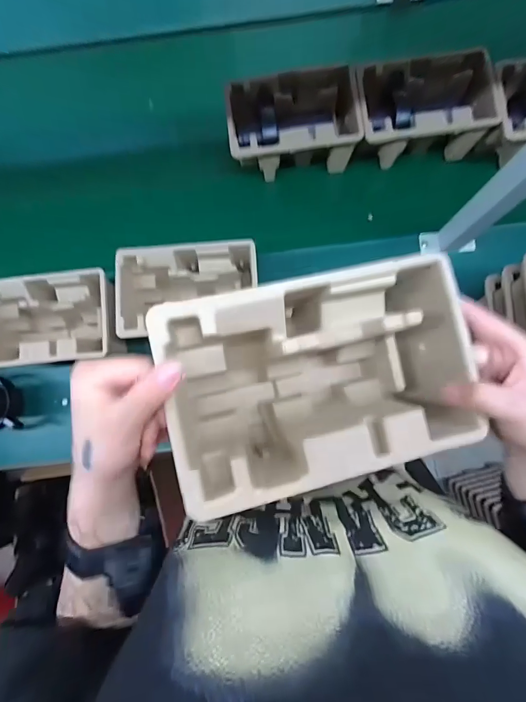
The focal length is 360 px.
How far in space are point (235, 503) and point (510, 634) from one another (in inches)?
6.21

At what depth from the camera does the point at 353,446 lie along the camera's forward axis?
0.816 feet

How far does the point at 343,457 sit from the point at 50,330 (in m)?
0.625

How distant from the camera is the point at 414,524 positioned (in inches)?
9.52

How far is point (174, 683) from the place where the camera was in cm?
17.2

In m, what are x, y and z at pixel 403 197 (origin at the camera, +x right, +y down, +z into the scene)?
(0.299, -0.326, 0.757)

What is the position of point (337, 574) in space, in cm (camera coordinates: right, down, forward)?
(4.5, 13.3, 21.3)

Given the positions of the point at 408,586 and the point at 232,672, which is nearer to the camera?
the point at 232,672

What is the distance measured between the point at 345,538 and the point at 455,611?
0.228ft

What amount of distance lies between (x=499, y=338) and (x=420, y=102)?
1.788ft

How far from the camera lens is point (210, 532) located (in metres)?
0.259

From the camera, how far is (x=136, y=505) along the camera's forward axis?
0.293 metres

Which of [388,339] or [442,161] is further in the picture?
[442,161]

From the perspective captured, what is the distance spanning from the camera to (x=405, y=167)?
0.721 m

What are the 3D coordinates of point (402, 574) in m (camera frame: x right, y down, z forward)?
(0.083, 0.133, 0.212)

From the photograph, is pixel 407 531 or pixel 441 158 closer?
pixel 407 531

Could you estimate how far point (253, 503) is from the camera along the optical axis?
0.233m

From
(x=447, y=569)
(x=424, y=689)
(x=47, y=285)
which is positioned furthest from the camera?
(x=47, y=285)

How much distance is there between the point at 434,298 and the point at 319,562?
213 mm

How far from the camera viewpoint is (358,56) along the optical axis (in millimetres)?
836

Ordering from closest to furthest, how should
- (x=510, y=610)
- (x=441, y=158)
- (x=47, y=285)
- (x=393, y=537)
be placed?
(x=510, y=610), (x=393, y=537), (x=47, y=285), (x=441, y=158)

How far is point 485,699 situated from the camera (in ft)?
0.526

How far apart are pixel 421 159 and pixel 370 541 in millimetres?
736
